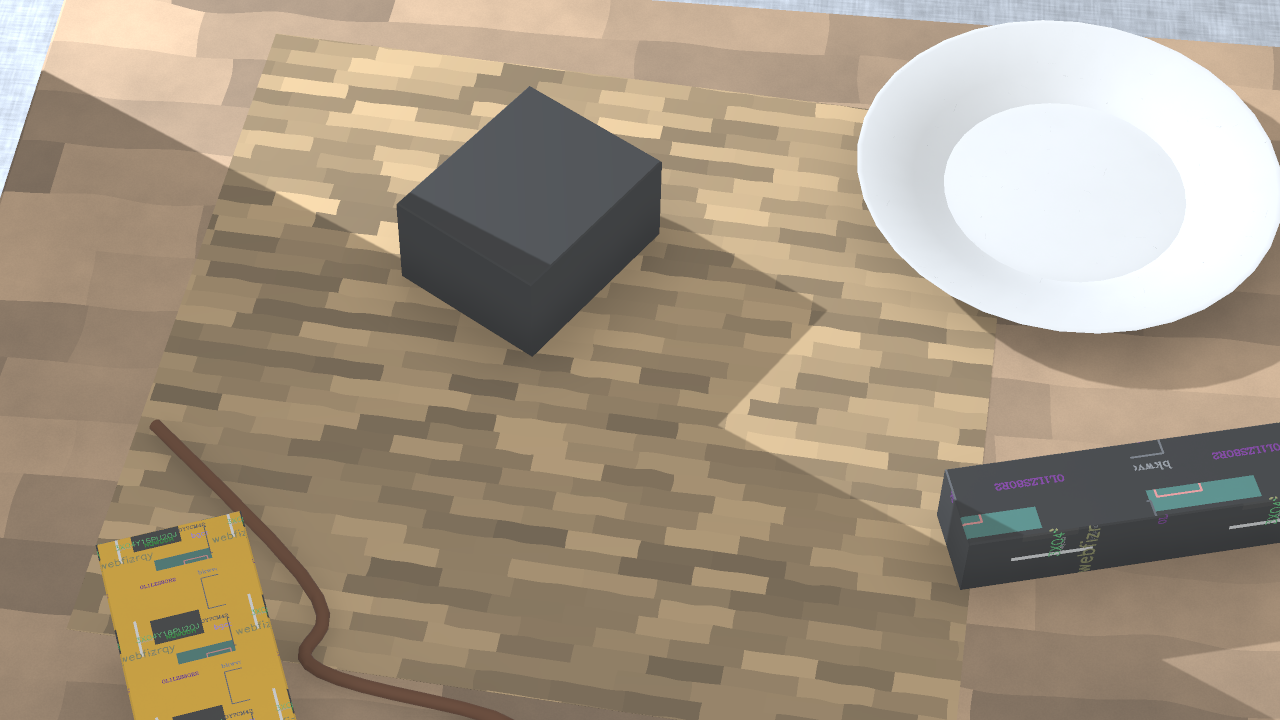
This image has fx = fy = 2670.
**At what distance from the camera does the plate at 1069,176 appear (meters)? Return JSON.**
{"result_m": 1.48}

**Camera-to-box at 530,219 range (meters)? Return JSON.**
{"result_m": 1.38}

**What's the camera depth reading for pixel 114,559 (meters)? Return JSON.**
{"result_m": 1.20}

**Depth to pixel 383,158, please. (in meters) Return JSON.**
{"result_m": 1.48}

